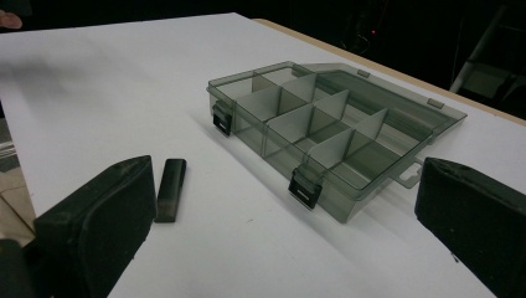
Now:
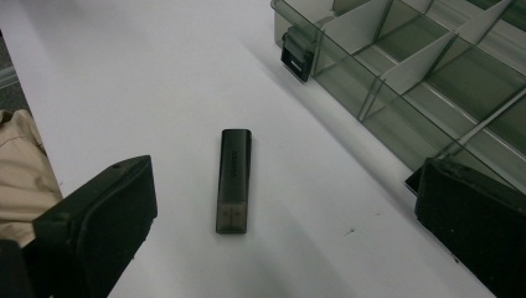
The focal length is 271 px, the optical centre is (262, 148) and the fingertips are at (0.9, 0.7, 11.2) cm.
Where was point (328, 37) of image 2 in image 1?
[239, 105]
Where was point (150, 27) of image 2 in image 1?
[119, 102]
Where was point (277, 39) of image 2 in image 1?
[211, 111]
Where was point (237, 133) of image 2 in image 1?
[176, 160]
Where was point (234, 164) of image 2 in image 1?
[171, 178]
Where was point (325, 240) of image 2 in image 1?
[232, 225]
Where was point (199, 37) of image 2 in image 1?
[156, 109]
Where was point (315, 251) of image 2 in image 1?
[224, 232]
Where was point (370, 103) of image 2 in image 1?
[264, 143]
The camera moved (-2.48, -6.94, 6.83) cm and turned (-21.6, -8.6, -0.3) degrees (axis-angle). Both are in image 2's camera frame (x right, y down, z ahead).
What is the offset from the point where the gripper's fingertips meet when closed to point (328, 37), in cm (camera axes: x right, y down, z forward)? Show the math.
Same point in image 1: (239, 105)
Lens distortion: small
With the camera's turn undone = (239, 105) rotated by (21.6, 8.6, 0.3) degrees = (280, -12)
Shift in y = -12 - 37 = -49 px
Pixels from centre = -12 - 148 = -160 px
Depth = (focal length · move down - pixels from centre · move ahead) / shift = (271 · (-6.94) - (-160) · 6.83) / (-49) = (-1880.74 - (-1092.8)) / (-49) = -787.94 / (-49) = 16.1 cm
Right of the camera = (x - centre x) · depth / focal length = (328 - 262) · 16.1 / 271 = 3.9 cm
Down from the camera = (y - centre y) · depth / focal length = (37 - 148) · 16.1 / 271 = -6.6 cm
Offset = (right, down, depth) - fingertips = (3.9, -6.6, 16.1) - (0.9, 0.7, 11.2) = (3.0, -7.3, 4.9) cm
Between the fingers? no
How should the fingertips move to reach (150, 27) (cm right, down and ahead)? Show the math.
Same point in image 1: (119, 102)
Lens distortion: small
With the camera's turn undone = (119, 102) rotated by (21.6, 8.6, 0.3) degrees = (152, -9)
Shift in y = -9 - 27 = -36 px
Pixels from centre = -9 - 148 = -157 px
Depth = (focal length · move down - pixels from centre · move ahead) / shift = (271 · (-6.94) - (-157) · 6.83) / (-36) = (-1880.74 - (-1072.31)) / (-36) = -808.43 / (-36) = 22.5 cm
Right of the camera = (x - centre x) · depth / focal length = (150 - 262) · 22.5 / 271 = -9.3 cm
Down from the camera = (y - centre y) · depth / focal length = (27 - 148) · 22.5 / 271 = -10.0 cm
Offset = (right, down, depth) - fingertips = (-9.3, -10.0, 22.5) - (0.9, 0.7, 11.2) = (-10.2, -10.7, 11.3) cm
Between the fingers? no
